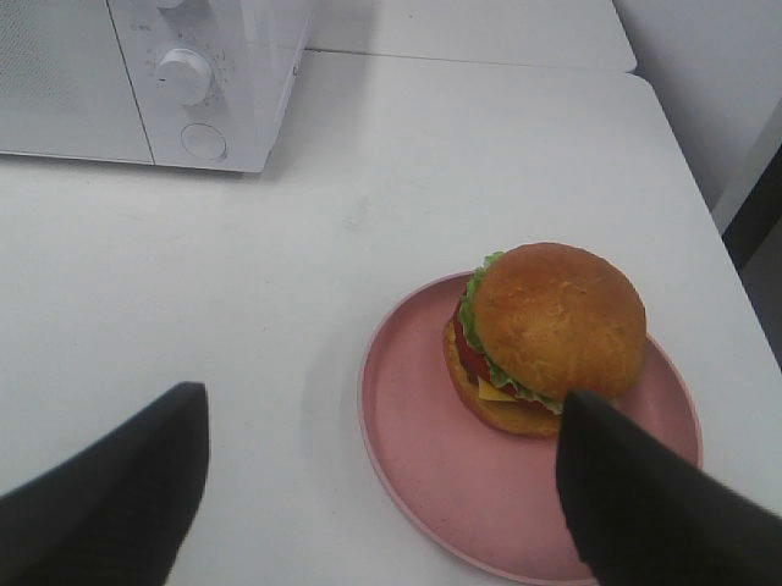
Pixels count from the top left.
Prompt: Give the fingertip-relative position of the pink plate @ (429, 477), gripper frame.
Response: right 26 mm, down 167 mm and forward 188 mm

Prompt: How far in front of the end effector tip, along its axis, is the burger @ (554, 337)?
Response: 182 mm

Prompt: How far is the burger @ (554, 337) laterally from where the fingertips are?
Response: right 89 mm

